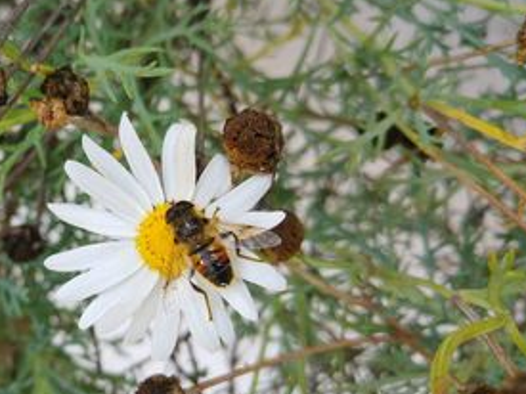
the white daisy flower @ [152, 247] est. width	0.036 m
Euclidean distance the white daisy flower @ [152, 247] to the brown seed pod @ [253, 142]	0.027 m
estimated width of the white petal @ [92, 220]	0.003 m
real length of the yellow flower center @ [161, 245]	0.010 m
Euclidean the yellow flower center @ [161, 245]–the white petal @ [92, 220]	0.011 m
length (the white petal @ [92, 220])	0.013 m
